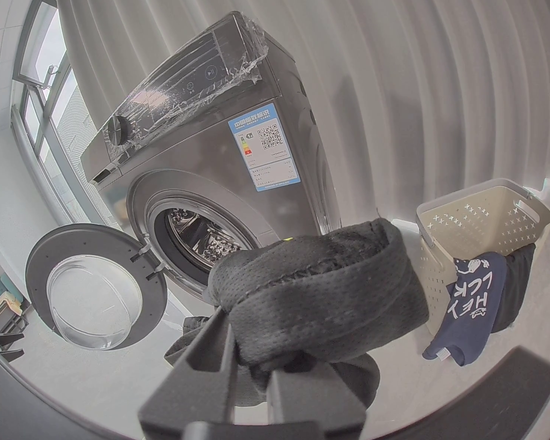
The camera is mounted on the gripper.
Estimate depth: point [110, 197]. It's 0.425 m away.
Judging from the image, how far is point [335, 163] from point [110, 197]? I'd say 0.850 m.
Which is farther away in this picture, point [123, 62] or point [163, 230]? Point [123, 62], by depth.
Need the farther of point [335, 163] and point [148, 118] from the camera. Point [335, 163] is further.
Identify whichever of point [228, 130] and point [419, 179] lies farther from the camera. Point [419, 179] is deeper.
